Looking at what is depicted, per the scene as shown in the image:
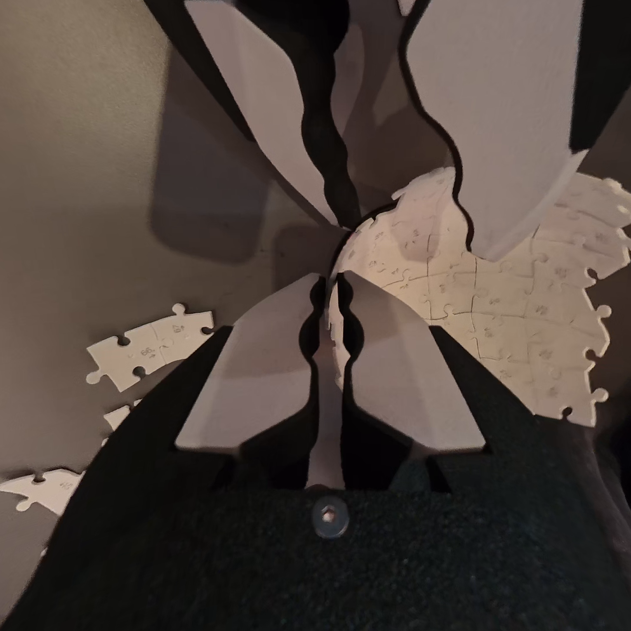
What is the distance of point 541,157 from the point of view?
59mm

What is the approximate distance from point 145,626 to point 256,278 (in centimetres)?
14.1

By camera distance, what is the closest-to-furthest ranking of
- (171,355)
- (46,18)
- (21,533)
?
(46,18) < (171,355) < (21,533)

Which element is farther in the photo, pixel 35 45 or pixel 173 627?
pixel 35 45

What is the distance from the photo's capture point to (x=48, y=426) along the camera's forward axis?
174mm

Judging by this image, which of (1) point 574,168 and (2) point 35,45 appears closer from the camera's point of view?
(1) point 574,168

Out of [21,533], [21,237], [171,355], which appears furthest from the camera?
[21,533]

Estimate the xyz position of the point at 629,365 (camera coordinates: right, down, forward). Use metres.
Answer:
(0.315, 0.050, 0.297)

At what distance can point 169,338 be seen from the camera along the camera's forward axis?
17.0 cm

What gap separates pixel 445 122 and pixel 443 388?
0.059 meters

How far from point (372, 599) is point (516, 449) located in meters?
0.039

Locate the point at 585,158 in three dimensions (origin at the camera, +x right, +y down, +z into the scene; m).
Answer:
(0.180, -0.105, 0.192)

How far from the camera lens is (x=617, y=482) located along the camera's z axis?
261mm

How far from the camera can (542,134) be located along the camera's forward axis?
2.18 inches

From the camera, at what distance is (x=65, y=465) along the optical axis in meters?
0.185

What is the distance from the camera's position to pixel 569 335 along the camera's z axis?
145 millimetres

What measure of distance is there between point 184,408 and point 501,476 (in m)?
0.066

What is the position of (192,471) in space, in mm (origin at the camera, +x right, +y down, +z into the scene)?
(-23, 29, 62)

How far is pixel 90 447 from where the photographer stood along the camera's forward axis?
7.26 inches

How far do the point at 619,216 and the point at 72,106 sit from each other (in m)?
0.223

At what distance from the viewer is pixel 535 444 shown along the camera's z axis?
0.062 metres

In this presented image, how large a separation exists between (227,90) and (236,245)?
0.080 meters

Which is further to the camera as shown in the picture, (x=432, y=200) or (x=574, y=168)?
(x=432, y=200)
